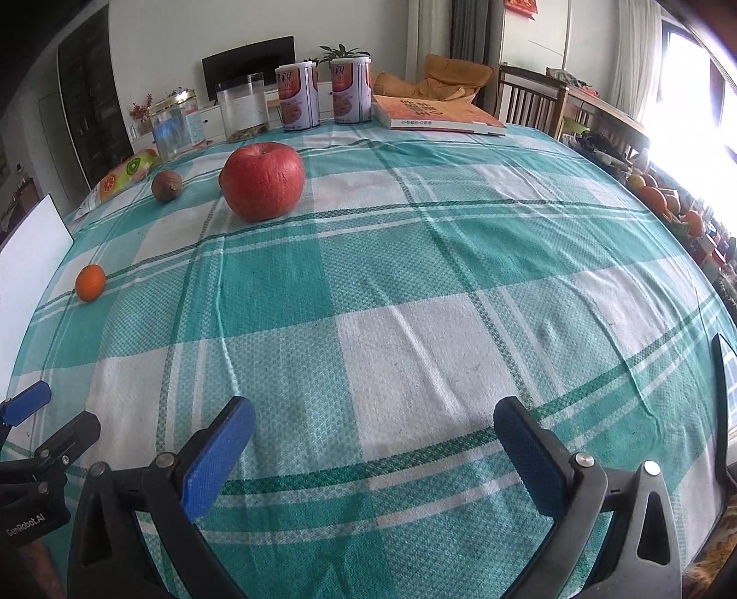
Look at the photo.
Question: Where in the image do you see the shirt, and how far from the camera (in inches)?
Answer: Shirt not found

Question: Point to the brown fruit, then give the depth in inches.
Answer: x=167, y=185, 9.1 inches

